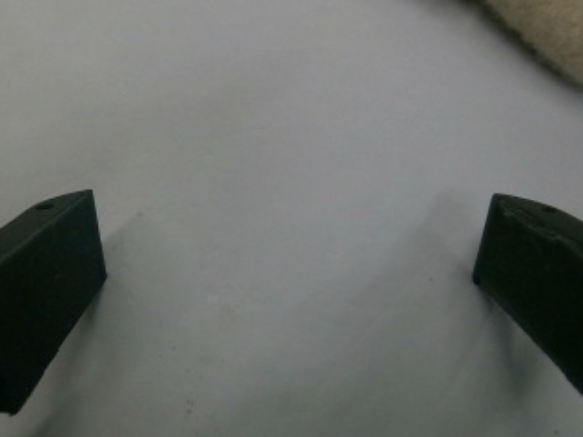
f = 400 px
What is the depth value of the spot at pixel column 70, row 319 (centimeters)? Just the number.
7

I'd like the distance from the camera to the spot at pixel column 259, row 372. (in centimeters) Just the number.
9

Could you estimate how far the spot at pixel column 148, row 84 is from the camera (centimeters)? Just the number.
12

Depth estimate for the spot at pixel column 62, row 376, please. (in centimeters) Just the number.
8

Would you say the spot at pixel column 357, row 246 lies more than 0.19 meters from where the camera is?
nope

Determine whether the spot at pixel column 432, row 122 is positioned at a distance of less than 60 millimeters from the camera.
nope

